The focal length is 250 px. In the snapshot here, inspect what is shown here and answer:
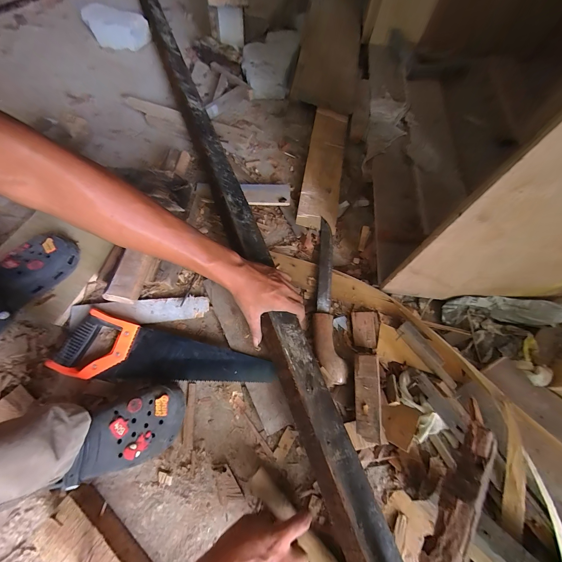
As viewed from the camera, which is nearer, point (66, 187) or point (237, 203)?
point (66, 187)

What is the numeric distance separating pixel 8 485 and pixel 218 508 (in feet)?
0.973

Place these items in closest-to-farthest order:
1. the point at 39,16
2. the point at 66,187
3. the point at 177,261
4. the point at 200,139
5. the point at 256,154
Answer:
the point at 66,187, the point at 177,261, the point at 200,139, the point at 256,154, the point at 39,16

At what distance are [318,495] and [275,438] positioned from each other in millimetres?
105

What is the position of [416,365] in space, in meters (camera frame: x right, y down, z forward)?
(0.256, 0.160, 0.473)

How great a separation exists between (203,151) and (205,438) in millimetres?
583

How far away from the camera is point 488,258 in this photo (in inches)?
14.61

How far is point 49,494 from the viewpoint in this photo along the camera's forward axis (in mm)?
400

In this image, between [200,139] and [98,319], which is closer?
[98,319]

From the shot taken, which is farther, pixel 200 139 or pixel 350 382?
pixel 200 139

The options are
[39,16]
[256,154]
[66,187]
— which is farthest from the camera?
[39,16]

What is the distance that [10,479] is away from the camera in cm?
20.8

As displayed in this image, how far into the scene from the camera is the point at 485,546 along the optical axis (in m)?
0.333

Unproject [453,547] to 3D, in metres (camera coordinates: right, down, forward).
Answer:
(0.156, 0.242, 0.228)

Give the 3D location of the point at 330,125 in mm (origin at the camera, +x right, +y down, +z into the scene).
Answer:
(144, -449, 725)

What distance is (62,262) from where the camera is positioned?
495 mm

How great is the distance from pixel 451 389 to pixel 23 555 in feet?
2.347

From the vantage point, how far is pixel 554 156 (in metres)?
0.224

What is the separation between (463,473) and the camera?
0.721 ft

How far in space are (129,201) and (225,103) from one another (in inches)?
25.05

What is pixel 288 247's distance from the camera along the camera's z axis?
589 millimetres

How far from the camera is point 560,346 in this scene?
474mm

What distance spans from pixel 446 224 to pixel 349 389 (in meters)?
0.320
